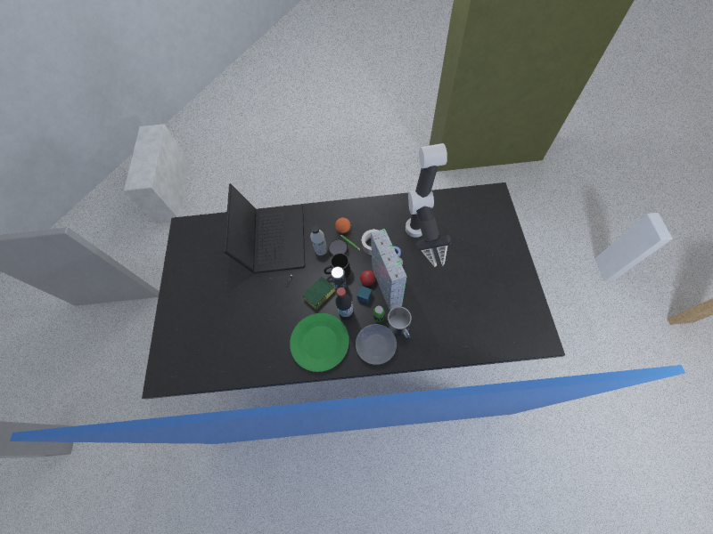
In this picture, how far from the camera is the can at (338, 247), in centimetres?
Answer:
158 cm
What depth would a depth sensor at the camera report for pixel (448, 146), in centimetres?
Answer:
252 cm
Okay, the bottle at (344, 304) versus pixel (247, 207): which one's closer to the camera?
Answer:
The bottle at (344, 304)
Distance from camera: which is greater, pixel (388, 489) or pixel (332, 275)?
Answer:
Pixel (388, 489)
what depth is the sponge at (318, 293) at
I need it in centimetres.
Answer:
148 cm
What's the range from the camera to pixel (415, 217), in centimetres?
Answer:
151 cm
